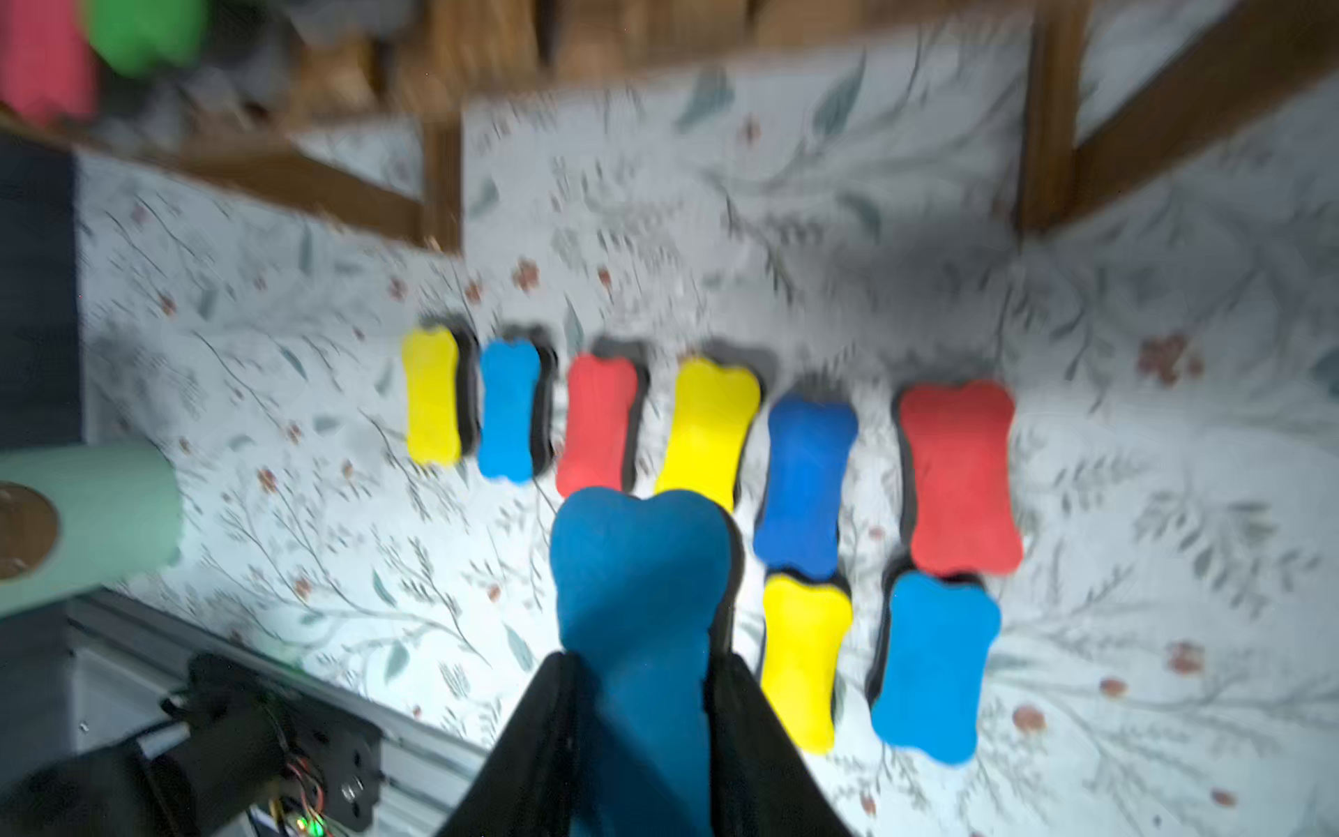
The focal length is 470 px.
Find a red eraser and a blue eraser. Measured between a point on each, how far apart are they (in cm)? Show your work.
Red eraser: pixel (955, 423), depth ≈ 18.0 cm
Blue eraser: pixel (811, 428), depth ≈ 19.6 cm
Offset in the image plane ≈ 5.0 cm
Depth offset = 19.6 - 18.0 = 1.6 cm
Straight-line distance = √(offset in the image plane² + depth offset²) = √(5.0² + 1.6²) = 5.2 cm
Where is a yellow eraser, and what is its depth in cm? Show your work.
Pixel: (718, 396)
Edges: (672, 423), (744, 441)
Apparent size = √((744 - 672)² + (441 - 423)²) = 74 px
True size ≈ 3.4 cm
Distance = focal length · true size / apparent size = 470 · 3.4 / 74 = 21.6 cm
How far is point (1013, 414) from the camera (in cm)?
17.5
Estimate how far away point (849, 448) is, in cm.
19.4
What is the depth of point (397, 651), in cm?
31.6
